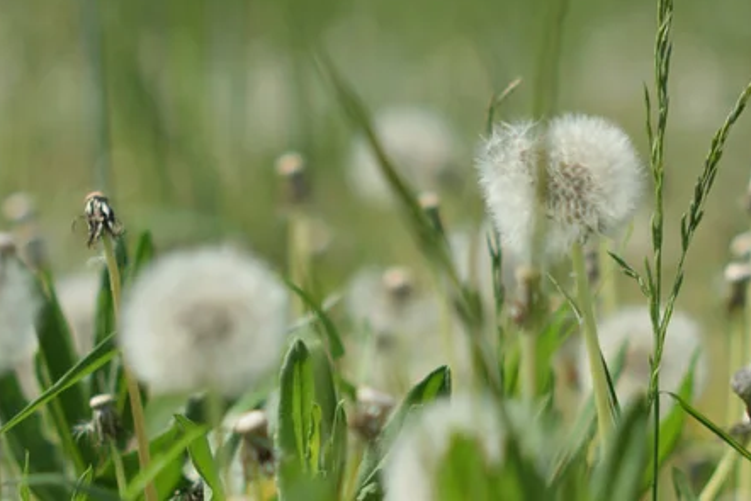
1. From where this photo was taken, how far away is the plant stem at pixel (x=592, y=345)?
Maybe 52.6 centimeters.
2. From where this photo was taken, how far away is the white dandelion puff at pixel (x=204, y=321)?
Maybe 54.0 centimeters.
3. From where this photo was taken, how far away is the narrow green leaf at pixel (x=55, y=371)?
Maybe 62.9 centimeters.
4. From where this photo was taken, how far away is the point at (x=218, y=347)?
Maybe 53.7 centimeters.
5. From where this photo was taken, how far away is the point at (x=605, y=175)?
Maybe 54.9 centimeters.
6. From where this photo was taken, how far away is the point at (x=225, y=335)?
Maybe 54.1 centimeters.
